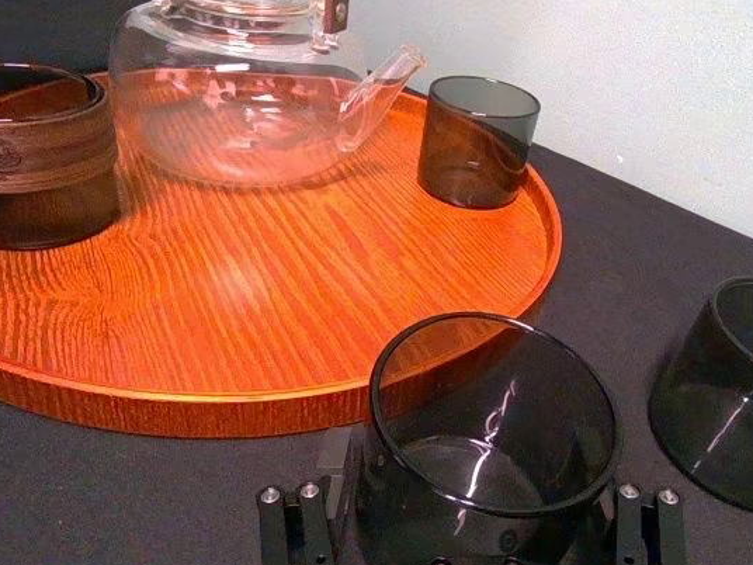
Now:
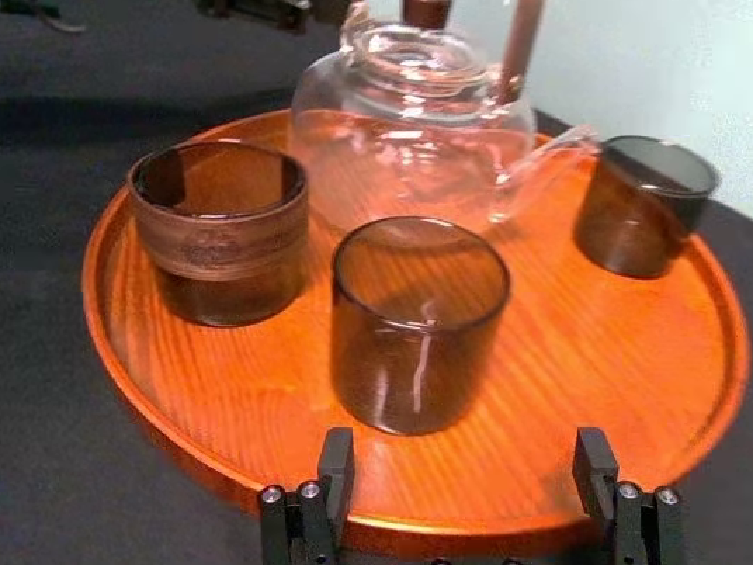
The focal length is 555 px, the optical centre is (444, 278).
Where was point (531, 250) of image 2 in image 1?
[372, 186]
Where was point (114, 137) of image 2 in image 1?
out of view
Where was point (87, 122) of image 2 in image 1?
out of view
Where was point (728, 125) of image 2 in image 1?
[571, 84]
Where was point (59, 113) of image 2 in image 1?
out of view
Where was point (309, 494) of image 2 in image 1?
on the gripper
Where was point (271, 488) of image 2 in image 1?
on the gripper
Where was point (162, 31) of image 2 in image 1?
out of view
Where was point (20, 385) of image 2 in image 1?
out of view
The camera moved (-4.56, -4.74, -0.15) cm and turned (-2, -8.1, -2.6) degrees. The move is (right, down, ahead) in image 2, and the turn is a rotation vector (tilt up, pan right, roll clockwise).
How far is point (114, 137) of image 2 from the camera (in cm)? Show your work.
Same point in image 1: out of view, so can't triangulate
Depth by eye ≈ 36.3 cm
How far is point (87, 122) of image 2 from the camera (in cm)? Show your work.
Same point in image 1: out of view, so can't triangulate
Depth by eye ≈ 37.3 cm
